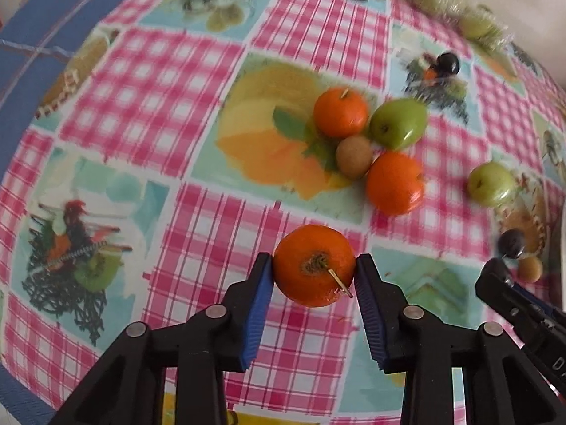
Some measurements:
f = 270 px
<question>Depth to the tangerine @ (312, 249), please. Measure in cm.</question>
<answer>around 10.7 cm</answer>
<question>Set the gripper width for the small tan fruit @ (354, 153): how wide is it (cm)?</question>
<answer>around 2.4 cm</answer>
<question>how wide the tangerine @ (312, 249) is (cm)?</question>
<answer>around 3.4 cm</answer>
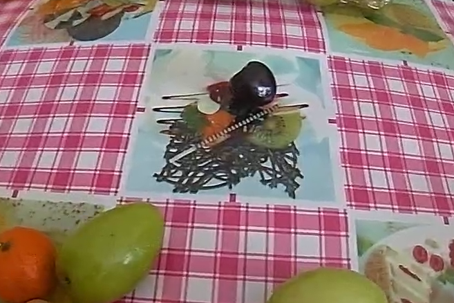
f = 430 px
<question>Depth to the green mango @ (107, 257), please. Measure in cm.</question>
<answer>around 17.8 cm</answer>
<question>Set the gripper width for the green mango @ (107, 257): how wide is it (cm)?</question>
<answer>around 3.6 cm</answer>
